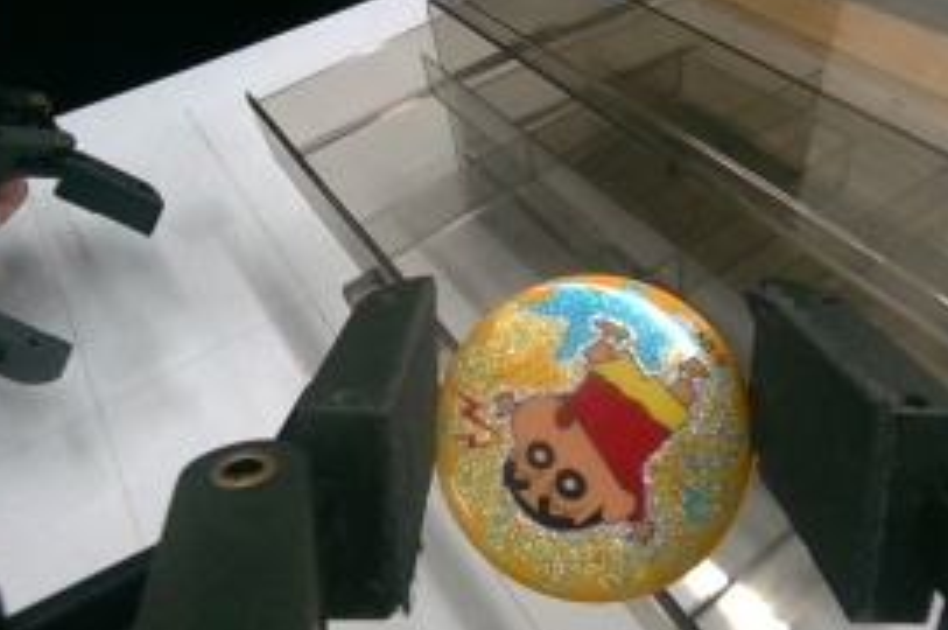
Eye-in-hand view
For the round orange glitter badge, the width is 36mm.
